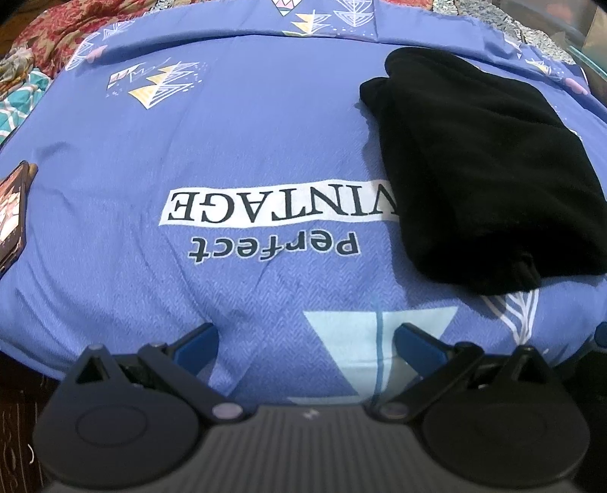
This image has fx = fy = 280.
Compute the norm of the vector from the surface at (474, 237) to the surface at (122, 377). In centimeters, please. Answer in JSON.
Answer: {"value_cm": 13.4}
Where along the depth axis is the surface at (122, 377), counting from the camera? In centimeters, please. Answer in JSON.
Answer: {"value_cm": 6.5}
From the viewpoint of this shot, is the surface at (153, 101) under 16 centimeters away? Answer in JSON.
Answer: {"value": false}
